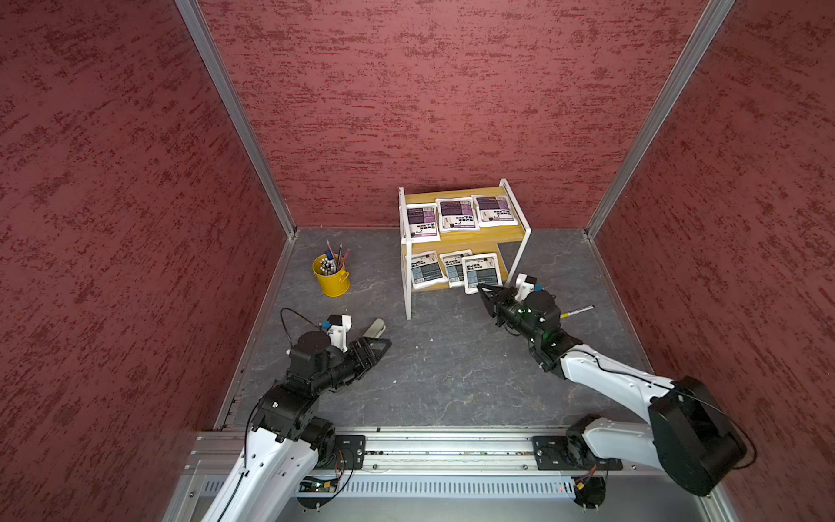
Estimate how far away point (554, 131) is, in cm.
95.6
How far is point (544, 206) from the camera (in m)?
1.192
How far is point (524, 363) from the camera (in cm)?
90.2
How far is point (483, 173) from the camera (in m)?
1.072
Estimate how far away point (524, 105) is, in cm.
89.3
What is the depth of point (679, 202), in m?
0.844
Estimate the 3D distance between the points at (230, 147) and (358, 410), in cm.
81.2
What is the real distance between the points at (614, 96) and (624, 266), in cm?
54.0
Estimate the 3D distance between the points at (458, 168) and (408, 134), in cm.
19.9
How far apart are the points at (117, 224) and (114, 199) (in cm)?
4.5
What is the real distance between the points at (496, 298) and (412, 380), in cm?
34.4
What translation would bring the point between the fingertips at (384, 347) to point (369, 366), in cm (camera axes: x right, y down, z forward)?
-1.8, 1.0, -10.1
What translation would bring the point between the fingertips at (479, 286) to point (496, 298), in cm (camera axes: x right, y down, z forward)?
2.3, 1.8, -10.2
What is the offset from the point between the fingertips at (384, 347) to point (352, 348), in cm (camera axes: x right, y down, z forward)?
-5.5, -2.4, -9.0
